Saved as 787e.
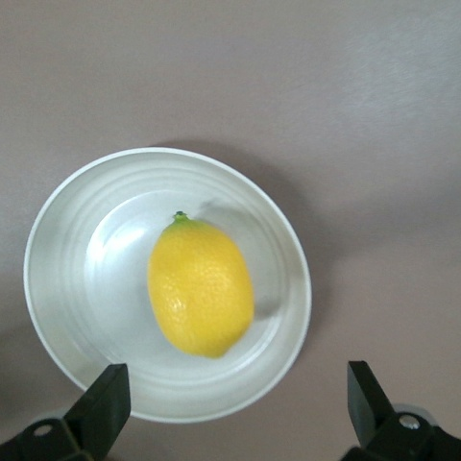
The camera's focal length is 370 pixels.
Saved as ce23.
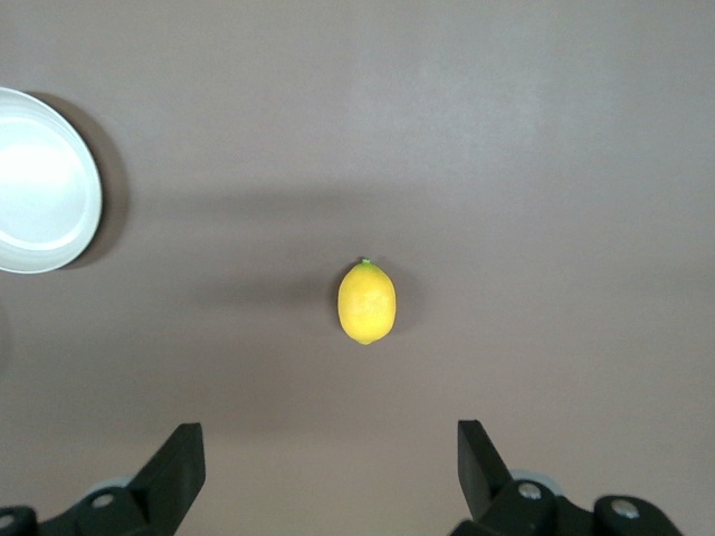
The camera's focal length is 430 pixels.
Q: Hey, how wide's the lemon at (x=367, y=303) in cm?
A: roughly 7.4 centimeters
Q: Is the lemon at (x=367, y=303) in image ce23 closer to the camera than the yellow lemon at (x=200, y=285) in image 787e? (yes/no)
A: no
